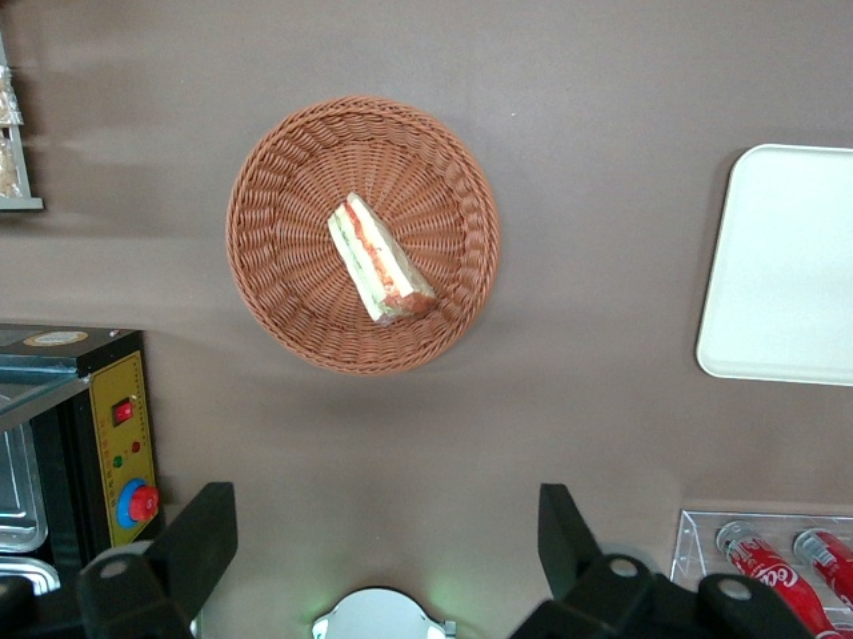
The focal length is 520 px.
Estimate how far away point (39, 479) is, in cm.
55.3
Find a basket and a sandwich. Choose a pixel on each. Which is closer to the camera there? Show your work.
Basket: pixel (280, 187), depth ≈ 57.4 cm
Sandwich: pixel (377, 258), depth ≈ 51.0 cm
Comparison: 51.0 < 57.4
Answer: sandwich
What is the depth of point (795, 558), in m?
0.675
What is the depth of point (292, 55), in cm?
55.6
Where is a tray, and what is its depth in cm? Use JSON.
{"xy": [787, 266], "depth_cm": 58.5}
